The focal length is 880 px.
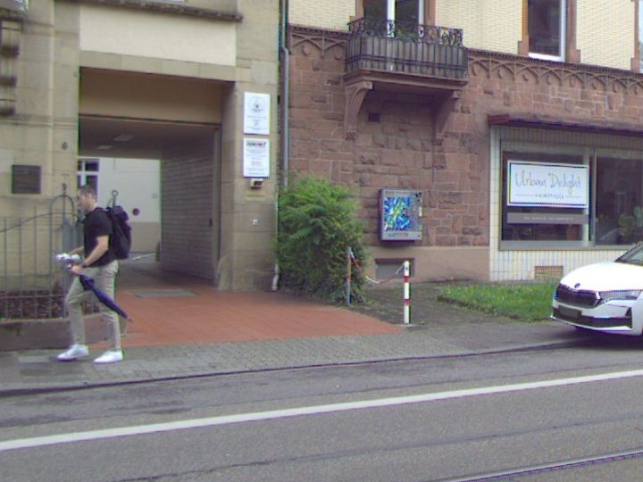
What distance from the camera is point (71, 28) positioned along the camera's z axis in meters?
16.3

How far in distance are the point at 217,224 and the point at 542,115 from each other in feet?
24.1

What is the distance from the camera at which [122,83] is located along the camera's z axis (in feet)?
57.4

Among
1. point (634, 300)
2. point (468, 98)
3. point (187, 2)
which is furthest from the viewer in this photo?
point (468, 98)

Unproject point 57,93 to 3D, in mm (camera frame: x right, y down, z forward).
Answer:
(-4410, -2453, 16226)

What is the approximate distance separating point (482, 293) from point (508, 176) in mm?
5934

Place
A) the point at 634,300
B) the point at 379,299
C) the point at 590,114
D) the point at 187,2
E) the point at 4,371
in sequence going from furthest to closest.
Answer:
1. the point at 590,114
2. the point at 187,2
3. the point at 379,299
4. the point at 634,300
5. the point at 4,371

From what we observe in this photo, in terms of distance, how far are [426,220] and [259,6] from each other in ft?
18.0

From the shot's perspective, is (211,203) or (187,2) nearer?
(187,2)

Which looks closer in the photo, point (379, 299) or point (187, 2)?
point (379, 299)

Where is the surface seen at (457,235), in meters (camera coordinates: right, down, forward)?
(3.02, -0.12, 19.42)

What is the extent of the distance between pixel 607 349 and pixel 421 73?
8.80m

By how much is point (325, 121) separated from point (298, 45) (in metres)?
1.55

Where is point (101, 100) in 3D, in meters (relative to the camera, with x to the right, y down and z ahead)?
(-3.97, -2.52, 17.39)

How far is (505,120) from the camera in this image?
776 inches

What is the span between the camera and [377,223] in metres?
18.3

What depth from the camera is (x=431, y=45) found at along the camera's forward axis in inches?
712

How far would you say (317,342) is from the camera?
36.2 feet

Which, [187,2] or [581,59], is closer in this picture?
[187,2]

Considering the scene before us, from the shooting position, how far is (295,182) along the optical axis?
16.7m

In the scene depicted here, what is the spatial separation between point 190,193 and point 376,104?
5893 mm

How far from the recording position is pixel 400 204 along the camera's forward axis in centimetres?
1856

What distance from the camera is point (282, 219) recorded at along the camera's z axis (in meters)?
17.1
